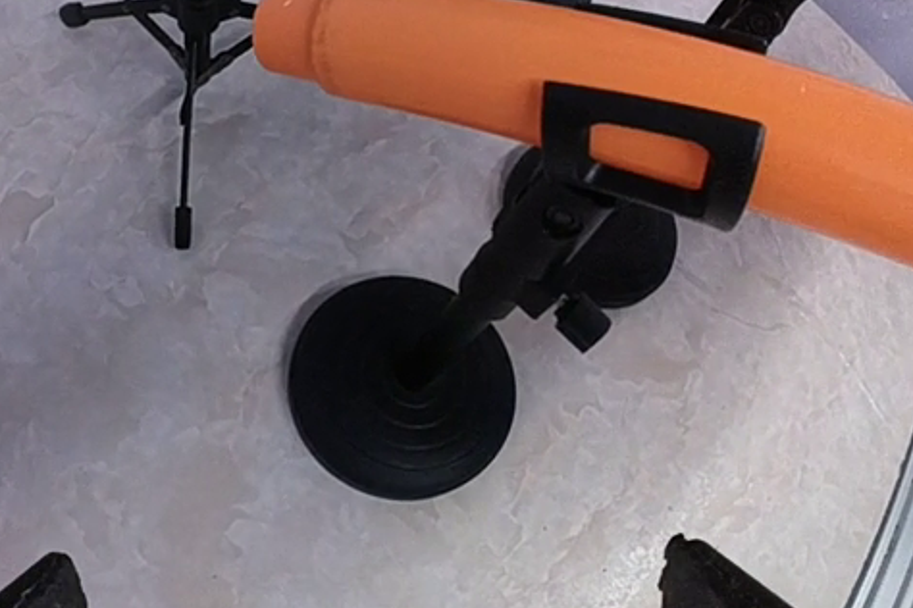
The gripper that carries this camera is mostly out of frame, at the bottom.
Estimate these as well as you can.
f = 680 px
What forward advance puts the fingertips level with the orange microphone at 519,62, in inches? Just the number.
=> 3.0
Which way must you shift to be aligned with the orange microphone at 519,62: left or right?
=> right
